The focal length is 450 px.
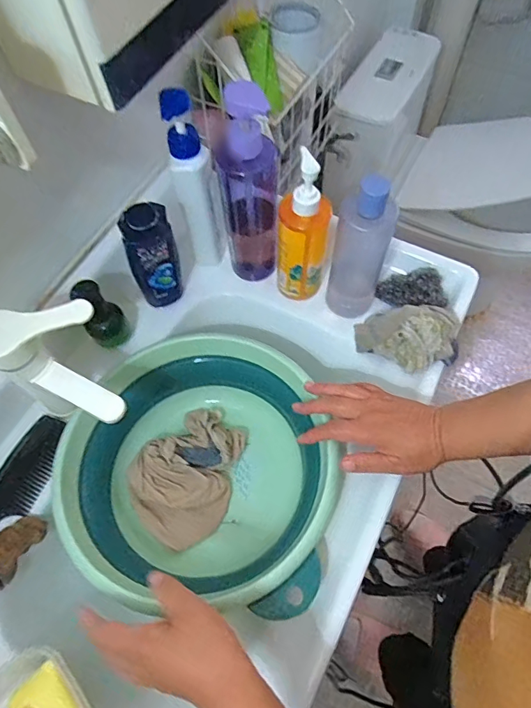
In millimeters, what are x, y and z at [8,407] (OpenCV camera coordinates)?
(-309, 65, 539)

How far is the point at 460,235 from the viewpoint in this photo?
1175mm

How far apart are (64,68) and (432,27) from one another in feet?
5.294

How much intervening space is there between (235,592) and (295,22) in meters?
0.762

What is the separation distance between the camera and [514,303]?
4.973 feet

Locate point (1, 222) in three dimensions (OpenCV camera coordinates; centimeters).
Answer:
(-29.8, -14.9, 50.6)

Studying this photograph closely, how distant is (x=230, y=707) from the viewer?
0.310m

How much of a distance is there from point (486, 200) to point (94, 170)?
1.234m

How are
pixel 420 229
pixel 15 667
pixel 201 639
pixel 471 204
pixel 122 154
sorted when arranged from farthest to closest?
pixel 471 204 > pixel 420 229 > pixel 122 154 > pixel 15 667 > pixel 201 639

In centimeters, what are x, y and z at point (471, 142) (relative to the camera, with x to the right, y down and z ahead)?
(58.4, -59.8, 126.7)

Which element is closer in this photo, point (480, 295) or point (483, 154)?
point (483, 154)

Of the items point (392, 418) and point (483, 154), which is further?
point (483, 154)

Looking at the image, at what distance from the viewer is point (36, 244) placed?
53.9 centimetres

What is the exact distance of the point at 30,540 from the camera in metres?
0.498

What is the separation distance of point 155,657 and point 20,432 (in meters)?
0.324

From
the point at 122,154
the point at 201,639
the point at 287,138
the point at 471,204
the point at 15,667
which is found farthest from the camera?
the point at 471,204

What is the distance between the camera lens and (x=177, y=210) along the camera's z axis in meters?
0.569

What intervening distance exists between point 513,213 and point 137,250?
107.5cm

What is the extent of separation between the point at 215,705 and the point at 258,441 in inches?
12.47

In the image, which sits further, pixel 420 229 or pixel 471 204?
pixel 471 204

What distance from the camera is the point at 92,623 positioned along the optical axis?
0.376 m

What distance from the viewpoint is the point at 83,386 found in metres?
0.457

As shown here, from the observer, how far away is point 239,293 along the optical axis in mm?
652
